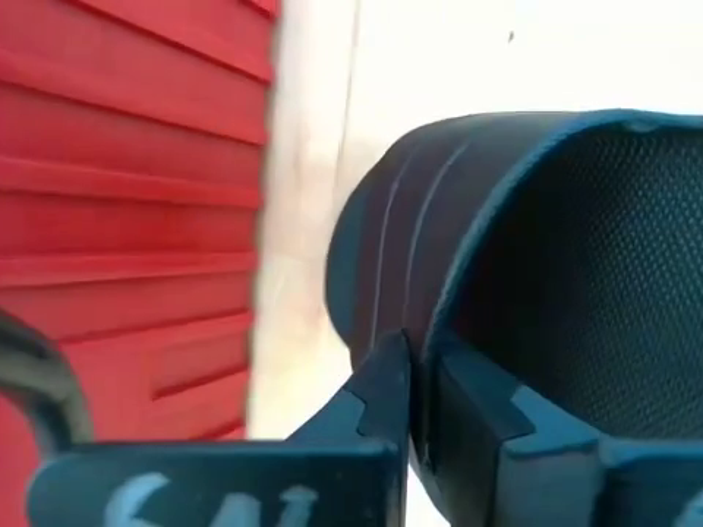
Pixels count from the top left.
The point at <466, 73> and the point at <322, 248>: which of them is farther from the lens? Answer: the point at <322, 248>
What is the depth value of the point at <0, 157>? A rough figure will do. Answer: 144 millimetres
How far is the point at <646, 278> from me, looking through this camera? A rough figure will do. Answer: 132 millimetres
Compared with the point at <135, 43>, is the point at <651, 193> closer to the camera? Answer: yep
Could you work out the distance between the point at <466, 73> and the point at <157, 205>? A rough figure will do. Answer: 138 millimetres
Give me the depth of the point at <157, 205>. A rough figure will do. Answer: 194 millimetres
